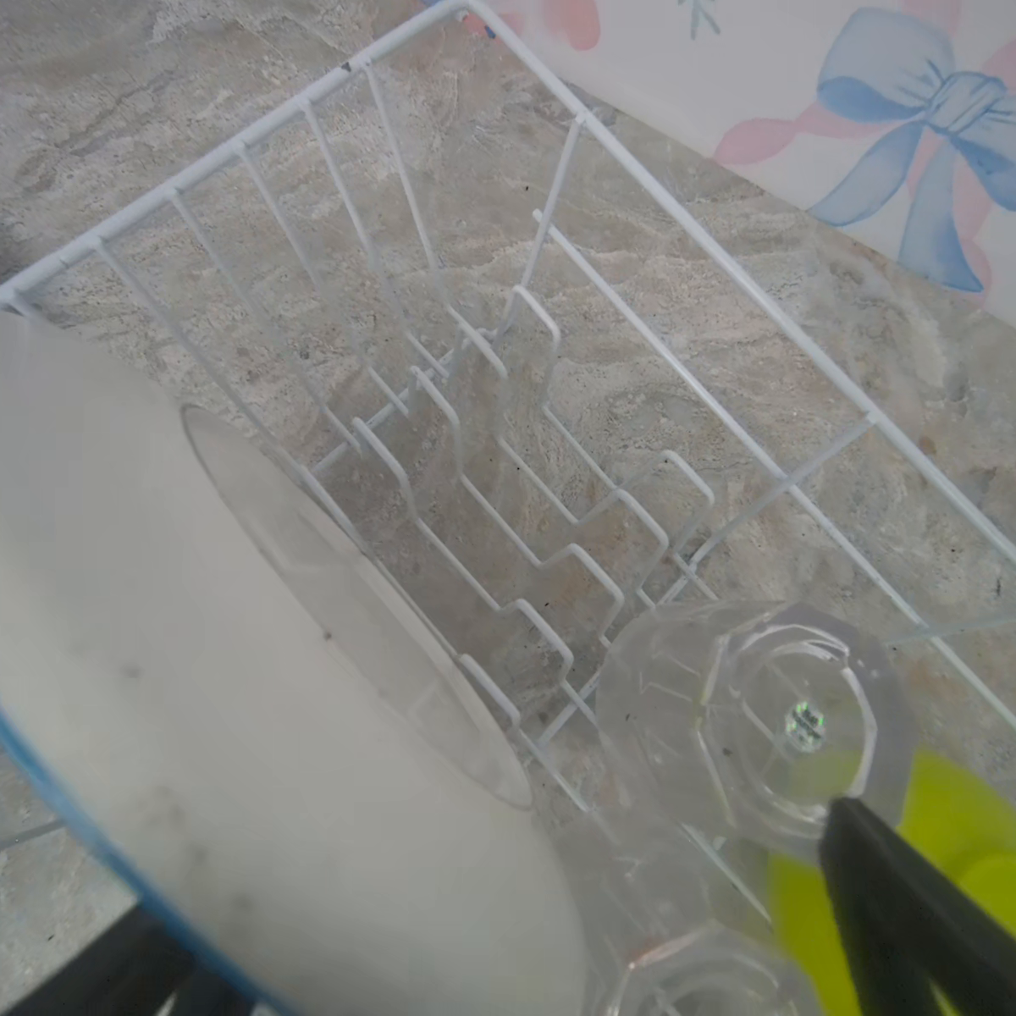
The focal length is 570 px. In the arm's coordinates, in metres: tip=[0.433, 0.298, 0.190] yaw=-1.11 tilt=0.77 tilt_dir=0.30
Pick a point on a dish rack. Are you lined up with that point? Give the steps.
Dish rack: at (425, 365)
Going straight down, the gripper lands at: (489, 744)
Error right in the picture ≈ -0.038 m
Error up in the picture ≈ 0.173 m
Picture right, in the arm's axes = (cos(yaw), sin(yaw)) = (cos(-1.11), sin(-1.11)) = (0.445, -0.896)
Picture up, in the arm's axes = (-sin(yaw), cos(yaw)) = (0.896, 0.445)
Move = error right × picture right + error up × picture up = -0.038 × (0.445, -0.896) + 0.173 × (0.896, 0.445) = (0.138, 0.111) m
Target = tip + move = (0.433, 0.298) + (0.138, 0.111) = (0.571, 0.409) m
Length of the move = √(0.138² + 0.111²) = 0.177 m
Lined up (within 0.02 m)? 0.177 ≥ 0.02, so no
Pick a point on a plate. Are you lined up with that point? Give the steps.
Plate: at (199, 668)
Going straight down, the gripper lands at: (489, 744)
Error right in the picture ≈ -0.047 m
Error up in the picture ≈ 0.024 m
Picture right, in the arm's axes = (cos(yaw), sin(yaw)) = (cos(-1.11), sin(-1.11)) = (0.445, -0.896)
Picture up, in the arm's axes = (-sin(yaw), cos(yaw)) = (0.896, 0.445)
Move = error right × picture right + error up × picture up = -0.047 × (0.445, -0.896) + 0.024 × (0.896, 0.445) = (0.001, 0.053) m
Target = tip + move = (0.433, 0.298) + (0.001, 0.053) = (0.434, 0.351) m
Length of the move = √(0.001² + 0.053²) = 0.053 m
Lined up (within 0.02 m)? 0.053 ≥ 0.02, so no
